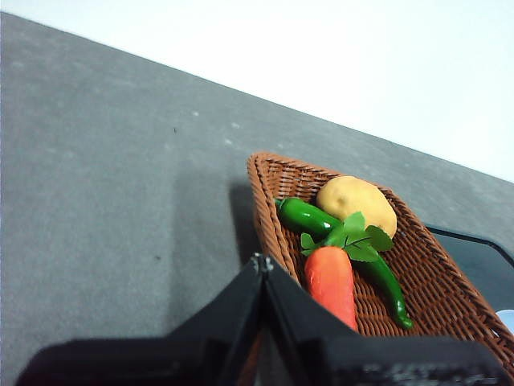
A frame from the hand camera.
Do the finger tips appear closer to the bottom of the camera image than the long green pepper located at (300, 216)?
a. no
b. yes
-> b
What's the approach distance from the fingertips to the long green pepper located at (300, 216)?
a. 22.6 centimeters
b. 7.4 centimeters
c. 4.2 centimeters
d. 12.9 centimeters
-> a
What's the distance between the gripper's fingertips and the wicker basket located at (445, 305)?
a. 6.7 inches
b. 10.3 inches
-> b
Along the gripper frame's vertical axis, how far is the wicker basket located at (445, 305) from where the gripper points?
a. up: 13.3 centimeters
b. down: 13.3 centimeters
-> b
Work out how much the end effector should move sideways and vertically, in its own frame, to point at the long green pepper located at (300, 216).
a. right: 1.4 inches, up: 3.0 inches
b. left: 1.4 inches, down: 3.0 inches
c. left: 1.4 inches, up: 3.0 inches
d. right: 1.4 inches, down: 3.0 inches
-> d
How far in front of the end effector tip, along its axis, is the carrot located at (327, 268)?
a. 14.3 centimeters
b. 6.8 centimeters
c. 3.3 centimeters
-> a
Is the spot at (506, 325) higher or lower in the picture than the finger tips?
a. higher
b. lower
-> b
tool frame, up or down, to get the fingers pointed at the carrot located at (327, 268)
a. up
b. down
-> b
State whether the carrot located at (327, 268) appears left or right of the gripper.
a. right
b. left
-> a
